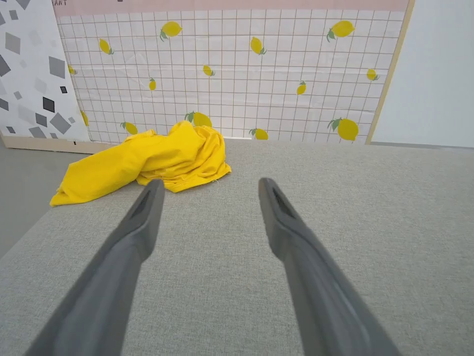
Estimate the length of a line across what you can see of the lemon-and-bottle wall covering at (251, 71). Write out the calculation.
True span ≈ 121.0 cm
Endpoints: (71, 71), (387, 71)
Apparent span = 387 - 71 = 316 px
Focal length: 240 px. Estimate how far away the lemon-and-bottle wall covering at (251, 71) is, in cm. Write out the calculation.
Depth = focal length × true span / apparent span = 240 × 121.0 / 316 = 91.9 cm
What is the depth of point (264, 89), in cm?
91.1
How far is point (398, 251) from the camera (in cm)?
24.5
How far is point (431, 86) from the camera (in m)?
0.945
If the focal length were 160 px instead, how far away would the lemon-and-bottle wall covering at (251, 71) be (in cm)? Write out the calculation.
Depth = focal length × true span / apparent span = 160 × 121.0 / 316 = 61.3 cm
